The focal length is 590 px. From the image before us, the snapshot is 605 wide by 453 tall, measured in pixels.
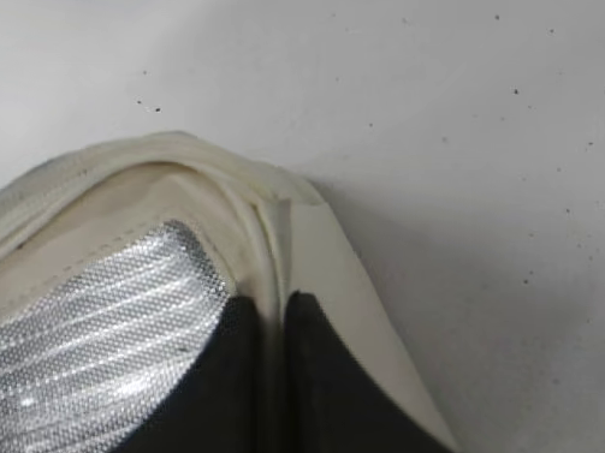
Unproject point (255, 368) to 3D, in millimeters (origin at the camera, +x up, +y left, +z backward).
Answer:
(-23, 7, -94)

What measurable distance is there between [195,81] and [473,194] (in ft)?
0.387

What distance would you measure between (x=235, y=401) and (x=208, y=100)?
176 mm

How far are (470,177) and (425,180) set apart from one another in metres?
0.015

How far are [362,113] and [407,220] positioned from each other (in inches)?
1.68

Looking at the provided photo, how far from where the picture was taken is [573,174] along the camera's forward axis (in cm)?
19.7

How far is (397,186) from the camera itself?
21.4 centimetres

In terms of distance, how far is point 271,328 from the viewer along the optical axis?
0.108 metres

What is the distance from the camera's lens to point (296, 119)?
225 mm

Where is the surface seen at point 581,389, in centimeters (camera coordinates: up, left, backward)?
(-5.2, -8.9, -19.5)

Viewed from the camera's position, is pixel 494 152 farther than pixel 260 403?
Yes

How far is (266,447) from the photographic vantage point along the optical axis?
0.325ft

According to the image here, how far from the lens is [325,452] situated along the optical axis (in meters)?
0.068

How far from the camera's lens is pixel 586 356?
0.194 m

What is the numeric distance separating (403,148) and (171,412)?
0.155 meters

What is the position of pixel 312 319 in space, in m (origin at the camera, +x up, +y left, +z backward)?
(-0.016, -0.002, -0.104)

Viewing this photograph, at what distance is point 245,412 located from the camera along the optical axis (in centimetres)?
7.8

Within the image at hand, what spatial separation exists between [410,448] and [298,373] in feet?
0.078

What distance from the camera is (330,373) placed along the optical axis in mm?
87

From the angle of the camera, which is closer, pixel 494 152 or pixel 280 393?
pixel 280 393
